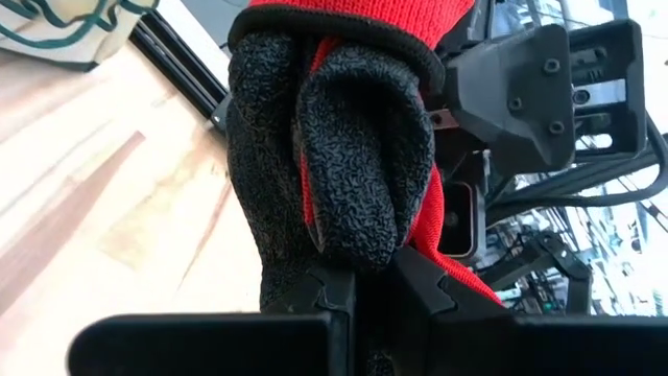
In terms of distance to the camera, which is greater: the spot at pixel 249,180 or the spot at pixel 212,149? Answer in a sentence.
Answer: That would be the spot at pixel 212,149.
Is the separation between the gloves seen at 334,156 and the camera under 5 centimeters? Write 1 for yes and 0 for no.
Answer: 0
Tell me the distance from the viewpoint to the spot at pixel 291,60. Report lengths in cm. Tell me briefly.
Answer: About 9.2 centimeters from the camera.
The spot at pixel 639,227 and the spot at pixel 286,306: which is further from the camera? Answer in a sentence.
Answer: The spot at pixel 639,227, it's more distant.
Where along the depth axis is the spot at pixel 386,26, counting from the camera, in cm? Tell me briefly.
Answer: Close to 8.5 centimeters.
What's the range from the camera to the spot at pixel 325,159, in cm? Tell me briefly.
Answer: Roughly 8.7 centimeters from the viewpoint.
What's the length of the vector from the spot at pixel 212,149 to the gloves seen at 334,156, in cm? Tell me briefly.
Answer: Best guess: 47.1 centimeters.
